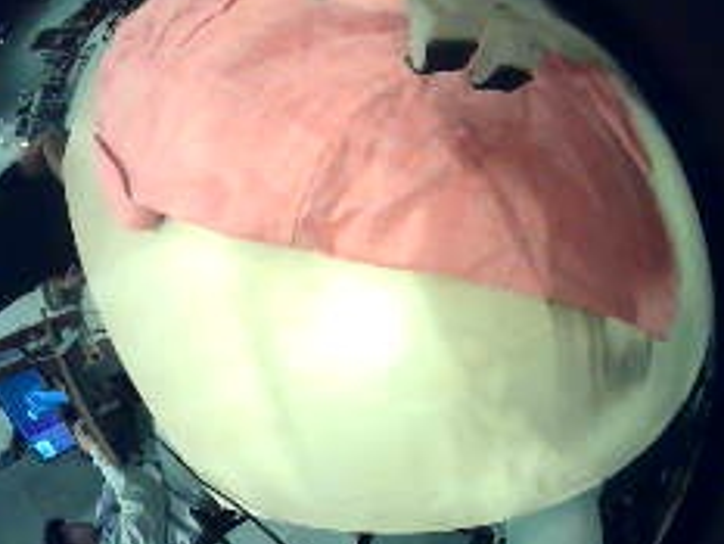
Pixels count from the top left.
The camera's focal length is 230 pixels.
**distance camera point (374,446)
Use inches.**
about 4.6 in

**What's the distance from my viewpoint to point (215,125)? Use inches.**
about 4.0 in

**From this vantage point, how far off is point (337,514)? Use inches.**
about 5.1 in

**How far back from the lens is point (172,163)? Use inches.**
about 4.5 in

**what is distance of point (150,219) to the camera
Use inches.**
about 4.8 in

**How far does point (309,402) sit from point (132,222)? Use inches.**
about 7.0 in

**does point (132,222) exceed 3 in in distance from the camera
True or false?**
true

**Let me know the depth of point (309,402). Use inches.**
about 4.8 in

